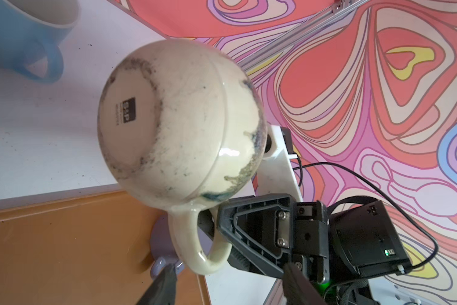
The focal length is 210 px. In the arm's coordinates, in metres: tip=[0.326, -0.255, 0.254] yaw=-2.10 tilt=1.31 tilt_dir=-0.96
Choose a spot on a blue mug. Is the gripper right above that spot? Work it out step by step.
Blue mug: at (8, 27)
Spot straight below the gripper: (25, 295)
Offset right in the image ≈ -0.123 m
Offset up in the image ≈ 0.184 m
Image right, in the arm's axes = (cos(yaw), sin(yaw)) = (cos(-2.10), sin(-2.10)) = (-0.505, -0.863)
Image up, in the arm's axes = (-sin(yaw), cos(yaw)) = (0.863, -0.505)
Move = offset right × image right + offset up × image up = -0.123 × (-0.505, -0.863) + 0.184 × (0.863, -0.505) = (0.221, 0.013) m
Goal = tip + move = (0.326, -0.255) + (0.221, 0.013) = (0.547, -0.242) m
Length of the move = √(0.221² + 0.013²) = 0.221 m
Lined up (within 0.02 m)? 0.221 ≥ 0.02, so no
